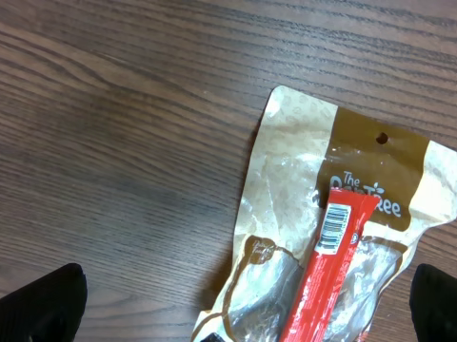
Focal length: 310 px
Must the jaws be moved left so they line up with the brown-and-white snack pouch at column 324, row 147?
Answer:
Nope
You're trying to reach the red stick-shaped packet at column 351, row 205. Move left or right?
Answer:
right
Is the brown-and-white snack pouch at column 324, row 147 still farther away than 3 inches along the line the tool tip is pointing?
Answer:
Yep
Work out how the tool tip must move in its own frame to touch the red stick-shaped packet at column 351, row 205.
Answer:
Right by 2.6 inches / down by 1.2 inches / forward by 3.6 inches
